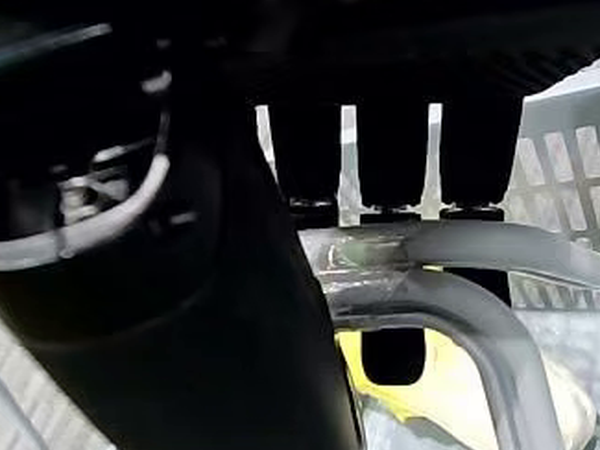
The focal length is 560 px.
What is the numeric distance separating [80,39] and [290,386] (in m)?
0.04

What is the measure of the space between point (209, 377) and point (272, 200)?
0.069ft

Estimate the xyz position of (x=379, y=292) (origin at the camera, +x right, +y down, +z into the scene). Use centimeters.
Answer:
(1.4, 1.2, 9.5)

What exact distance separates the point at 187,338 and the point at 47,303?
1.3 centimetres

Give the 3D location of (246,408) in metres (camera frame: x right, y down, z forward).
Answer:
(-0.006, 0.022, 0.066)

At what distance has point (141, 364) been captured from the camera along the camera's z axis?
59 millimetres

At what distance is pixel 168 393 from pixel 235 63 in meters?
0.04

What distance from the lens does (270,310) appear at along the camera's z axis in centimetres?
6.2

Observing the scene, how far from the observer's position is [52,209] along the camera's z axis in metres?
0.06

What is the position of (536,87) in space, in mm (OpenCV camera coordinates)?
(30, -18, 71)

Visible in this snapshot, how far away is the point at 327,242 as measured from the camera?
0.10m

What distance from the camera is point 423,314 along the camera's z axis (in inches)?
3.75

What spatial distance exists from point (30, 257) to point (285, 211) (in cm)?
2.7

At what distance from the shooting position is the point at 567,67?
0.06 m

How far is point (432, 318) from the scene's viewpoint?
0.315 feet

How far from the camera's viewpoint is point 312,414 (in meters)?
0.07

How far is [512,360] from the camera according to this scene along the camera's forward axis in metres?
0.10

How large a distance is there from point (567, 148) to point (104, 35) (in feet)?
0.88
